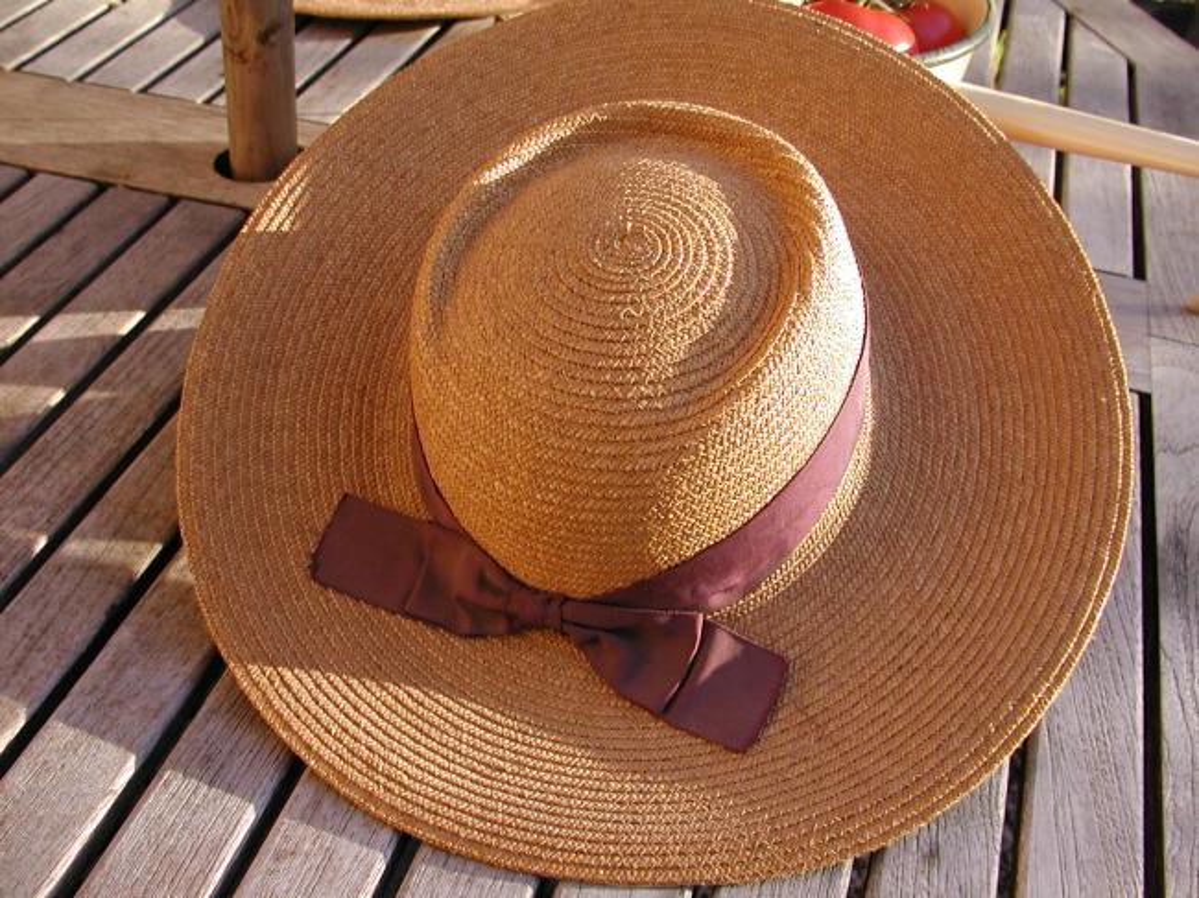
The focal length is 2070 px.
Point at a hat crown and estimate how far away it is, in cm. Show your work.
Location: (629, 338)
Opposite edges: (500, 563), (755, 128)
Size in the image = sqrt((755 - 500)^2 + (563 - 128)^2) = 504 px
Physical size ≈ 18.0 cm
Distance = focal length * physical size / size in the image = 2070 * 18.0 / 504 = 73.9 cm
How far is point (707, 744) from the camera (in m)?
0.769
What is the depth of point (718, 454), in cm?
72.5
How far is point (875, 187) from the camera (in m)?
0.841
